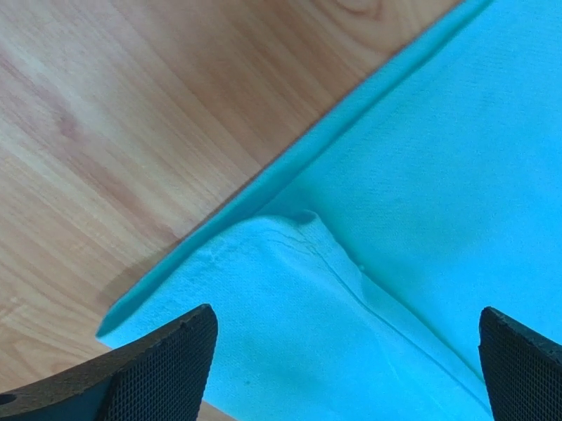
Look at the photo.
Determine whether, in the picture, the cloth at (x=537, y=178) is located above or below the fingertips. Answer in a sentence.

In the picture, the cloth at (x=537, y=178) is above the fingertips.

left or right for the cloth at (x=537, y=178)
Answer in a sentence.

For the cloth at (x=537, y=178), it's right.

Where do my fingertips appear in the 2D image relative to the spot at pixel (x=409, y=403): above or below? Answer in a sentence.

In the 2D image, the fingertips are above the spot at pixel (x=409, y=403).

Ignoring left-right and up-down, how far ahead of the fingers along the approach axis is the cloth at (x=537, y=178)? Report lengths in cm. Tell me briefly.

10.3 cm along the approach axis.

